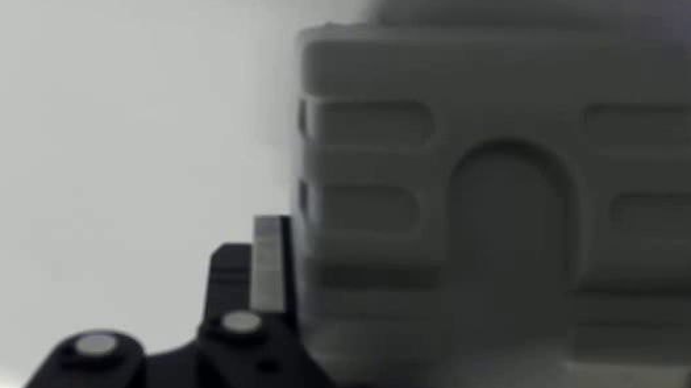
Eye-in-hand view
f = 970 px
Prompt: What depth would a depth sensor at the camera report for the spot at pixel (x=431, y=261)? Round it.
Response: 13 centimeters.

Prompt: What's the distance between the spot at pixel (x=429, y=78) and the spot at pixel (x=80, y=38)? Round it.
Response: 7 centimeters.

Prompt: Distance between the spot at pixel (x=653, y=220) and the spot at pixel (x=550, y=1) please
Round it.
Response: 4 centimeters.

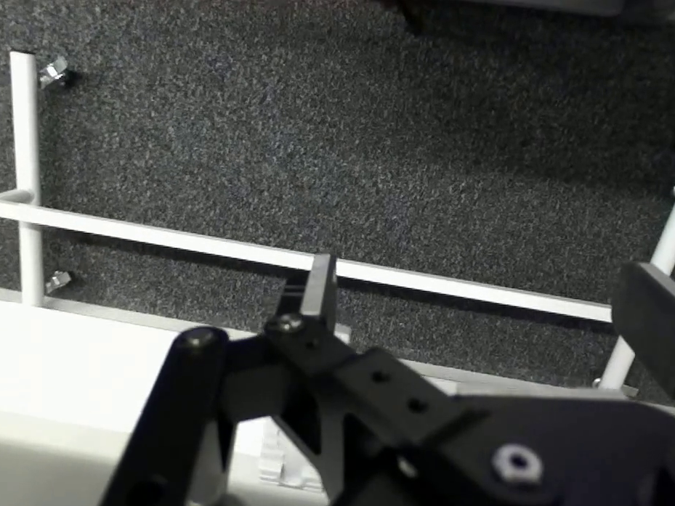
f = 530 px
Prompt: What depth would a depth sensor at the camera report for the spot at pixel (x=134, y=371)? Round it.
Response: 47 centimeters.

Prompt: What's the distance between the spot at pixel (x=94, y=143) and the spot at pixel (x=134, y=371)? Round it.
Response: 77 centimeters.

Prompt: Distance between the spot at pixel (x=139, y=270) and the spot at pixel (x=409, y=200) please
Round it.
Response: 61 centimeters.

